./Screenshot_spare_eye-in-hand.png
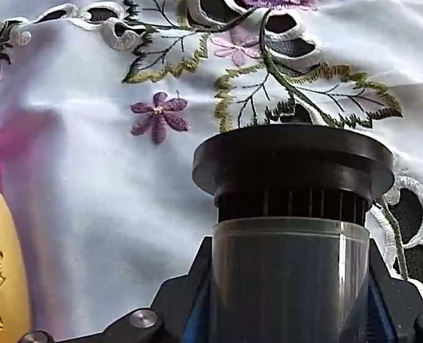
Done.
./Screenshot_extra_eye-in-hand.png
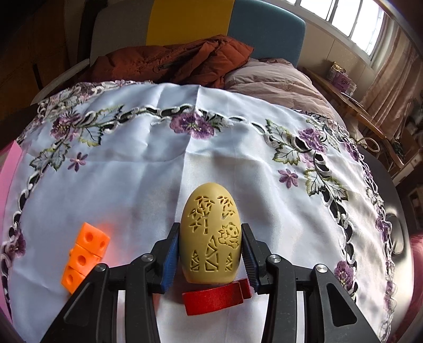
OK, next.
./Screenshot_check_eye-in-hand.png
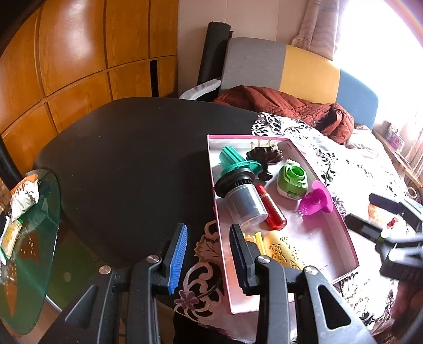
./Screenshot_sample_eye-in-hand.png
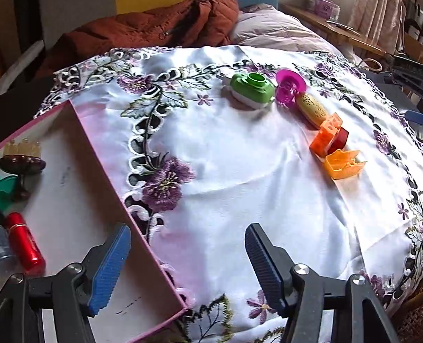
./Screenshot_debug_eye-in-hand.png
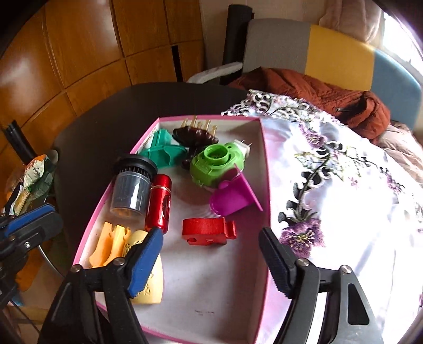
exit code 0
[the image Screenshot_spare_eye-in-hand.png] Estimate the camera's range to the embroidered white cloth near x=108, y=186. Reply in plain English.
The embroidered white cloth near x=108, y=186 sits 15.5 cm from the camera.
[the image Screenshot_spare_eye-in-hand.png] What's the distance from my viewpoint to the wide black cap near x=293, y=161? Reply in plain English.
The range from the camera to the wide black cap near x=293, y=161 is 8.6 cm.
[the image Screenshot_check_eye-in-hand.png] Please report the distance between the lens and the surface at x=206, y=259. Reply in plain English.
The range from the camera to the surface at x=206, y=259 is 17.9 cm.
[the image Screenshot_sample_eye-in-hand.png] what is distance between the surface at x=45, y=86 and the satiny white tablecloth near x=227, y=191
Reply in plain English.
Between the surface at x=45, y=86 and the satiny white tablecloth near x=227, y=191, the distance is 42.1 cm.
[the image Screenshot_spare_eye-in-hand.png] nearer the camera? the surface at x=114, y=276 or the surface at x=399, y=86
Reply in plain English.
Measured from the camera, the closer of the surface at x=114, y=276 and the surface at x=399, y=86 is the surface at x=114, y=276.
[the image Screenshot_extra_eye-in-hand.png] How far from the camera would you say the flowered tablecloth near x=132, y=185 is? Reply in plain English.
Looking through the camera, the flowered tablecloth near x=132, y=185 is about 14.3 cm away.
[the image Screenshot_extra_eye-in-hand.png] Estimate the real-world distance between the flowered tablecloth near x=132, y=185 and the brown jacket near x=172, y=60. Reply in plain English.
The brown jacket near x=172, y=60 lies at a distance from the flowered tablecloth near x=132, y=185 of about 47.4 cm.
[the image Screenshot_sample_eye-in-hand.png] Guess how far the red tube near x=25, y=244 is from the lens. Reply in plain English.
Measured from the camera, the red tube near x=25, y=244 is 13.1 cm away.
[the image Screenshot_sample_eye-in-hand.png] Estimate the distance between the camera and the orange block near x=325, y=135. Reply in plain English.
The range from the camera to the orange block near x=325, y=135 is 23.6 cm.
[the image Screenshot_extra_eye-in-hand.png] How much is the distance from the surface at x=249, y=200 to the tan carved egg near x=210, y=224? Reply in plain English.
distance from the surface at x=249, y=200 to the tan carved egg near x=210, y=224 is roughly 6.5 cm
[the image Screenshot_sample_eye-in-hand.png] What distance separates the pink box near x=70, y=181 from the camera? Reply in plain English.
The picture puts the pink box near x=70, y=181 at a depth of 19.8 cm.
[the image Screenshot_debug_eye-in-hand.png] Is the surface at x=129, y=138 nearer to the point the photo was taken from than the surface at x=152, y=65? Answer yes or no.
yes
